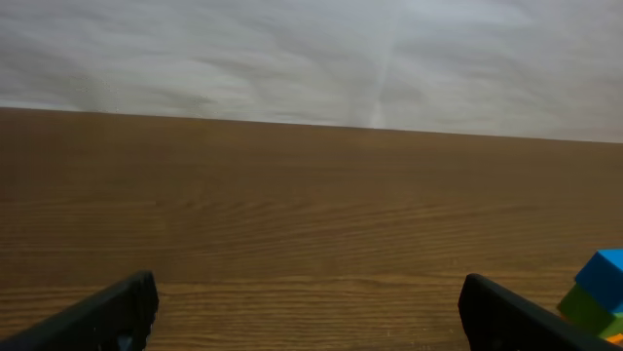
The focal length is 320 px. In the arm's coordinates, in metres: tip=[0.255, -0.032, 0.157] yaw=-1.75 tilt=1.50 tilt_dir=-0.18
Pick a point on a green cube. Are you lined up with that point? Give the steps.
Green cube: at (587, 304)
Going straight down, the gripper lands: below the picture
Offset right in the picture ~ 0.207 m
Offset up in the picture ~ 0.084 m
Picture right, in the arm's axes = (cos(yaw), sin(yaw)) = (cos(-1.75), sin(-1.75)) = (-0.178, -0.984)
Picture up, in the arm's axes = (-sin(yaw), cos(yaw)) = (0.984, -0.178)
Move = offset right * picture right + offset up * picture up = 0.207 * (-0.178, -0.984) + 0.084 * (0.984, -0.178) = (0.046, -0.219) m
Target = tip + move = (0.255, -0.032) + (0.046, -0.219) = (0.301, -0.251) m
Length of the move = sqrt(0.046**2 + (-0.219)**2) = 0.224 m
Lined up (within 0.02 m)? 0.224 >= 0.02, so no
